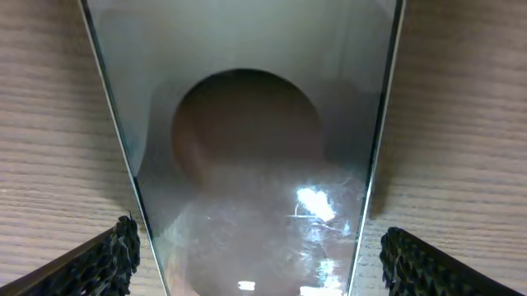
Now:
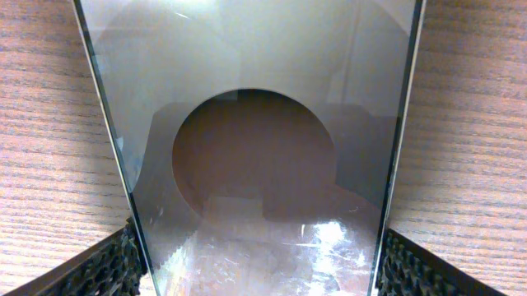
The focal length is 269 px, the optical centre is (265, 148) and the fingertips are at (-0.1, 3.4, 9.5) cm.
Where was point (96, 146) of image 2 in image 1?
[98, 124]
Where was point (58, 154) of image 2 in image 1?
[60, 131]
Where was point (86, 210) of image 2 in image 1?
[89, 185]
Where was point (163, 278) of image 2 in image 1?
[163, 246]
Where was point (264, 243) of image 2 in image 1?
[256, 214]
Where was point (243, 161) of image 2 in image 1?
[236, 138]
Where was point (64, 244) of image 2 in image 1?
[69, 217]
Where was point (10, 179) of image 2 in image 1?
[14, 155]
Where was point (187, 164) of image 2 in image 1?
[184, 143]
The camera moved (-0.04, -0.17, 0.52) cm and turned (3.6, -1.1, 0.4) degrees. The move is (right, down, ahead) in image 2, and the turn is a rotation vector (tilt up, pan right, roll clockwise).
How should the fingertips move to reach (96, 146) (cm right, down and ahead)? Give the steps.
In image 1: (98, 124)
Lens distortion: small, but the parallax is too slight for a reliable depth
Depth by eye ~ 8.3 cm
Right of the camera = (x - centre x) * depth / focal length = (96 - 265) * 8.3 / 269 = -5.2 cm
Down from the camera = (y - centre y) * depth / focal length = (146 - 148) * 8.3 / 269 = -0.1 cm
Offset = (right, down, depth) - fingertips = (-5.2, -0.1, 8.3) - (-0.1, 3.4, 9.5) = (-5.1, -3.5, -1.2) cm
Would closing now pinch that exact spot? no
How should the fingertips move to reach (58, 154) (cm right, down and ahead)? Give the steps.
In image 1: (60, 131)
Lens distortion: small, but the parallax is too slight for a reliable depth
Depth by eye ~ 8.4 cm
Right of the camera = (x - centre x) * depth / focal length = (58 - 265) * 8.4 / 269 = -6.5 cm
Down from the camera = (y - centre y) * depth / focal length = (154 - 148) * 8.4 / 269 = 0.2 cm
Offset = (right, down, depth) - fingertips = (-6.5, 0.2, 8.4) - (-0.1, 3.4, 9.5) = (-6.4, -3.2, -1.1) cm
Would closing now pinch that exact spot? no
